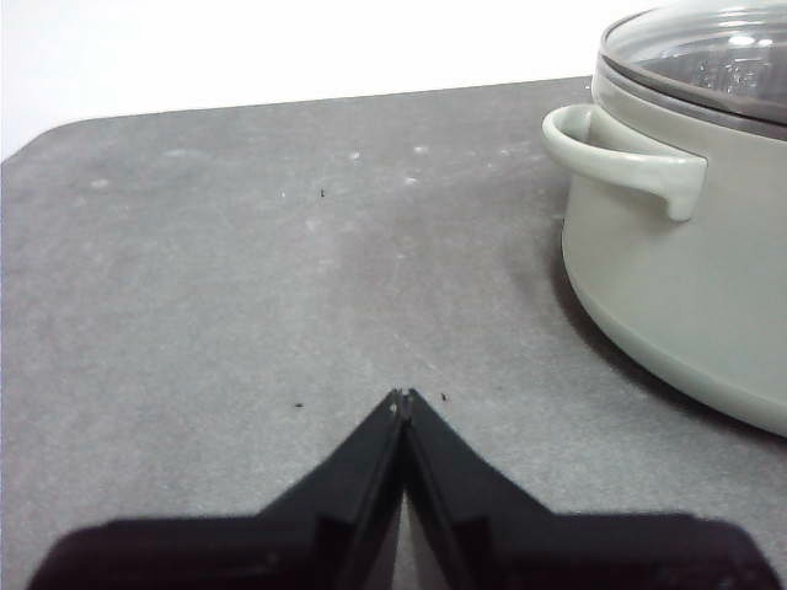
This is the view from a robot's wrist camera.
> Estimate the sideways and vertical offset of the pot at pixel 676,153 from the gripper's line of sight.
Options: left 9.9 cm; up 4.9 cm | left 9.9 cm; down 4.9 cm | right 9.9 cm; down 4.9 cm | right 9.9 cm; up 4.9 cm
right 9.9 cm; up 4.9 cm
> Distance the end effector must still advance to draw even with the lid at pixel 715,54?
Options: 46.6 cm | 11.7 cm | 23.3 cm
23.3 cm
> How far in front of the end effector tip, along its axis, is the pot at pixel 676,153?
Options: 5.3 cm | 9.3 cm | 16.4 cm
9.3 cm
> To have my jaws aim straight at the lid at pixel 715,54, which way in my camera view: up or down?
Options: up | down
up
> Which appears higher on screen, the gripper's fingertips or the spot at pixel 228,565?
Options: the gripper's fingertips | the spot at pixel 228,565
the gripper's fingertips
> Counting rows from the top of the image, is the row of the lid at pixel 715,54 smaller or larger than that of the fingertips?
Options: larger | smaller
smaller
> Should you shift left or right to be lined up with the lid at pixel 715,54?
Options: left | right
right
